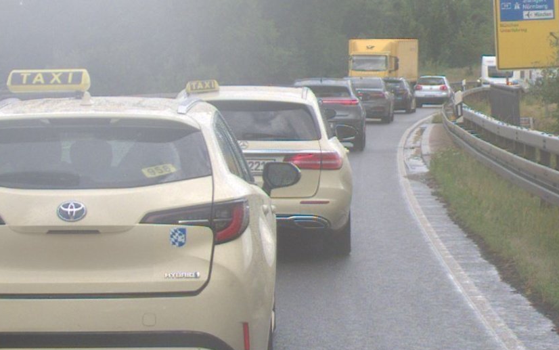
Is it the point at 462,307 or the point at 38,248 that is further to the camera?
the point at 462,307

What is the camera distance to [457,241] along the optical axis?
73.8ft

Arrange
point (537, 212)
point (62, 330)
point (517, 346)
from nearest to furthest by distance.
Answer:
1. point (62, 330)
2. point (517, 346)
3. point (537, 212)

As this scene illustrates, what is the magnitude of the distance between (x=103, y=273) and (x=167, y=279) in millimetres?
280

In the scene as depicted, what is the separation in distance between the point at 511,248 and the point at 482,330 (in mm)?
6099

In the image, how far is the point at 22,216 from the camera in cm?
1020

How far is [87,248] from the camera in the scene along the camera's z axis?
10183 mm

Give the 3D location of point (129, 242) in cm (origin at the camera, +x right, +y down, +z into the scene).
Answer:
(-66, 29, 1015)

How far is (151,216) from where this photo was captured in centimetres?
1020

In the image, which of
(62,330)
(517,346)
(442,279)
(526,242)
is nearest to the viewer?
(62,330)

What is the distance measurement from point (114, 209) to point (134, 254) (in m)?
0.22

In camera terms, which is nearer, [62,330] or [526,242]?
[62,330]

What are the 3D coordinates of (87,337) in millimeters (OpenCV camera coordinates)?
(-838, 703, 10138)

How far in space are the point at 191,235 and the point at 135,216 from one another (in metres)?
0.28

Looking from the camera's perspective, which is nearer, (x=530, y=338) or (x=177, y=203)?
(x=177, y=203)

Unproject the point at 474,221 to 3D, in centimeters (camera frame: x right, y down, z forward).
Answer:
(214, 50, 2551)

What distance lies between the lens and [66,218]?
10147 mm

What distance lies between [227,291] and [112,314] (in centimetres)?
52

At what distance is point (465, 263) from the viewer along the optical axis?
1975 cm

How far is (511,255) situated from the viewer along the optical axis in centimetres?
2001

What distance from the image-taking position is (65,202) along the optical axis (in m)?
10.2

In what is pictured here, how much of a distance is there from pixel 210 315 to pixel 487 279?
8120mm

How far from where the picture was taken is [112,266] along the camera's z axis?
1022 centimetres
